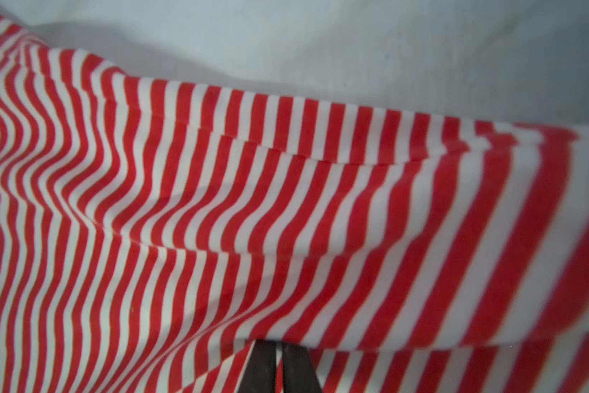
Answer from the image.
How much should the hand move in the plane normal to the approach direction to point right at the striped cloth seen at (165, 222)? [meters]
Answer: left: 0.050 meters; up: 0.032 meters
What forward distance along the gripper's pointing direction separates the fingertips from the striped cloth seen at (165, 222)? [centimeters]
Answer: 2.8 centimeters
